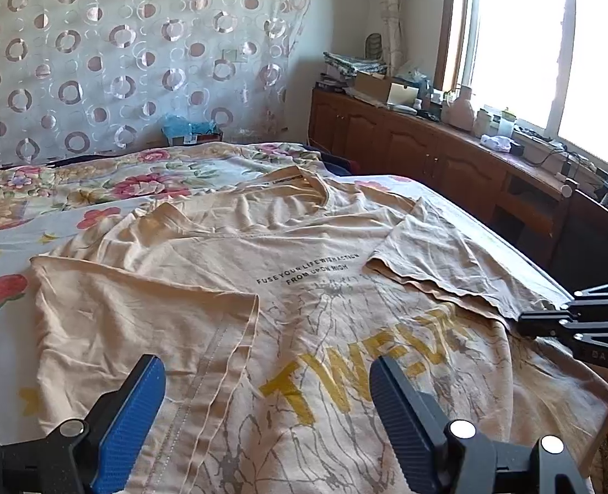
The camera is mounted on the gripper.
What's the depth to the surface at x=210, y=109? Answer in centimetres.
about 191.8 centimetres
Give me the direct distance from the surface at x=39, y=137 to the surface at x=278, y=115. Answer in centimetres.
about 152.2 centimetres
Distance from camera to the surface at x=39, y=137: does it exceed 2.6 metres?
no
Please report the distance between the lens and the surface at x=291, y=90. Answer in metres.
about 2.110 metres
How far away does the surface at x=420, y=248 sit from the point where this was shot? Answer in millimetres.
about 349 millimetres
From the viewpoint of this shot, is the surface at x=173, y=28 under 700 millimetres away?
no
